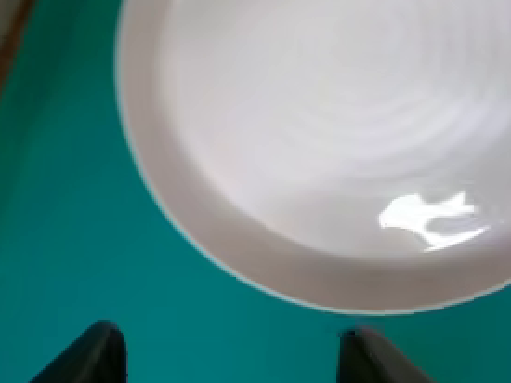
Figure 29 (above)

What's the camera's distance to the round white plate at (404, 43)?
20.9 centimetres or so.

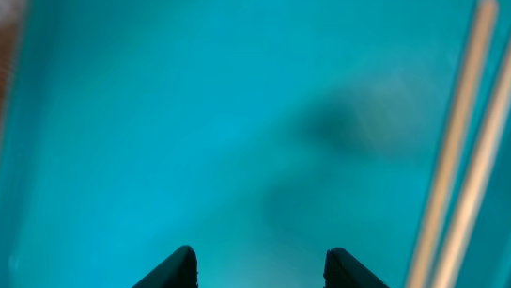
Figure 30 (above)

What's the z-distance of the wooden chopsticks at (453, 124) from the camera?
I'd estimate 15.0 centimetres.

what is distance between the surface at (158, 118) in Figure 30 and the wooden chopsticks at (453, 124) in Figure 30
About 16.5 centimetres apart.

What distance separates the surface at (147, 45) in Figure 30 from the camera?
Looks like 19.4 centimetres.

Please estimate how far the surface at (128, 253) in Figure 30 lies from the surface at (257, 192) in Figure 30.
Estimated: 9.9 centimetres.

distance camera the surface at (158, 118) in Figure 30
19.3 centimetres.

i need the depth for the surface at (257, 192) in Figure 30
The depth is 17.8 centimetres.

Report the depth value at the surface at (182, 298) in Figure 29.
About 24.3 centimetres.

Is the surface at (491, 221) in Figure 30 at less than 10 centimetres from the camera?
No.

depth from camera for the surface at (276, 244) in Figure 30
Roughly 17.5 centimetres from the viewpoint.

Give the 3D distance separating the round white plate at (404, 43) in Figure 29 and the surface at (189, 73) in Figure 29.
I get 8.4 centimetres.

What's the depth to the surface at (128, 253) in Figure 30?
Looks like 20.0 centimetres.

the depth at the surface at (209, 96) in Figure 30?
Approximately 18.4 centimetres.

